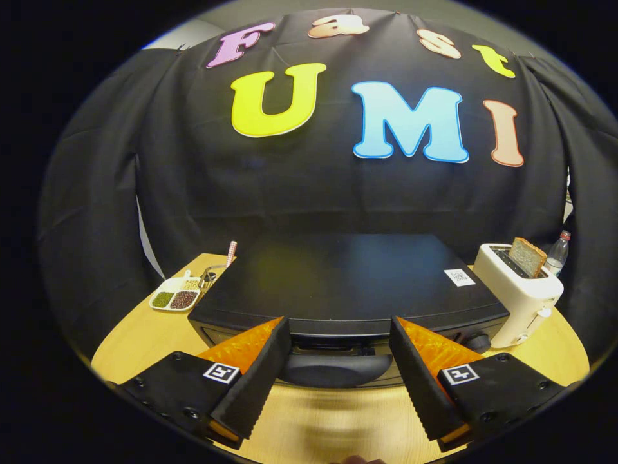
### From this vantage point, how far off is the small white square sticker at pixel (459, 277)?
Estimated at 190 mm.

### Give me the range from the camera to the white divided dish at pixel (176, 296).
Roughly 404 mm from the viewpoint.

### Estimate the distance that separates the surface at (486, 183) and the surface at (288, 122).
My estimate is 664 mm.

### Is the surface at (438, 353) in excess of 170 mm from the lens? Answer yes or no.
No.

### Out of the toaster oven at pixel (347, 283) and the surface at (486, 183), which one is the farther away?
The surface at (486, 183) is further.

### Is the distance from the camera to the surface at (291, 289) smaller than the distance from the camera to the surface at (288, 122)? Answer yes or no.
Yes.

